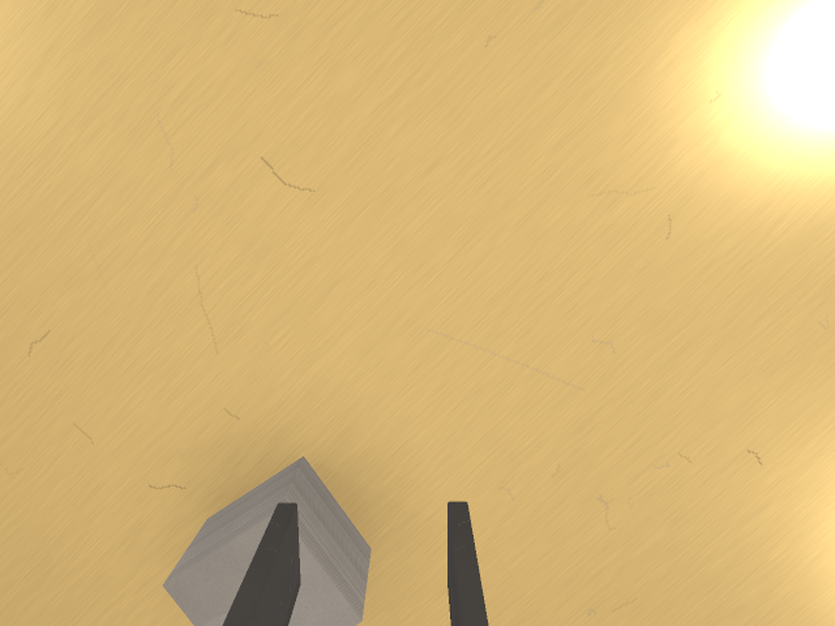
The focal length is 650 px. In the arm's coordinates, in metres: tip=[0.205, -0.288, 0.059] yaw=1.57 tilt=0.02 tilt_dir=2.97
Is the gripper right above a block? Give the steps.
Block: at (239, 536)
Spot straight below the gripper: (388, 418)
Error right in the image ≈ -0.043 m
Error up in the image ≈ -0.022 m
Image right, in the arm's axes = (cos(yaw), sin(yaw)) = (cos(1.57), sin(1.57)) = (0.001, 1.000)
Image up, in the arm's axes = (-sin(yaw), cos(yaw)) = (-1.000, 0.001)
Move = error right × image right + error up × image up = -0.043 × (0.001, 1.000) + (-0.022) × (-1.000, 0.001) = (0.022, -0.043) m
Goal = tip + move = (0.205, -0.288) + (0.022, -0.043) = (0.227, -0.331) m
Length of the move = √(0.022² + (-0.043)²) = 0.048 m
Lined up (within 0.02 m)? 0.048 ≥ 0.02, so no
